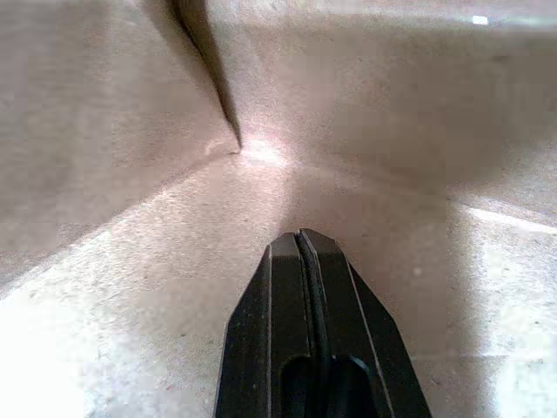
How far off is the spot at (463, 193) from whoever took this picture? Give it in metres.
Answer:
Its depth is about 0.092 m.
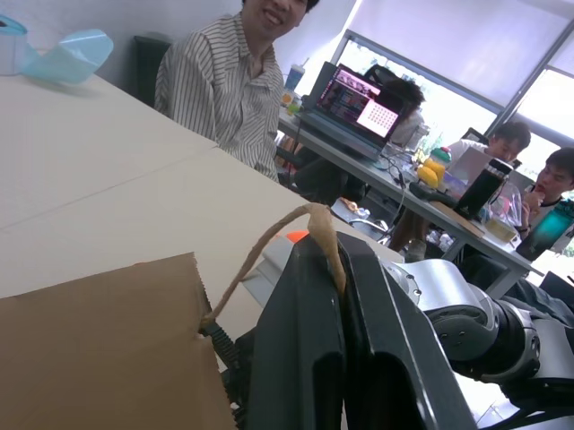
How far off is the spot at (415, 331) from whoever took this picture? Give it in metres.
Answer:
Its depth is about 0.063 m.
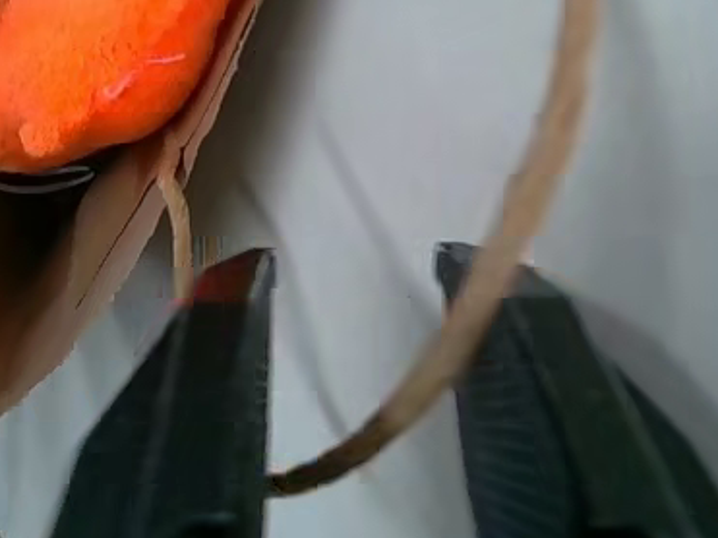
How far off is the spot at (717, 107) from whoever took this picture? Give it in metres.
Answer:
Its depth is about 0.091 m.
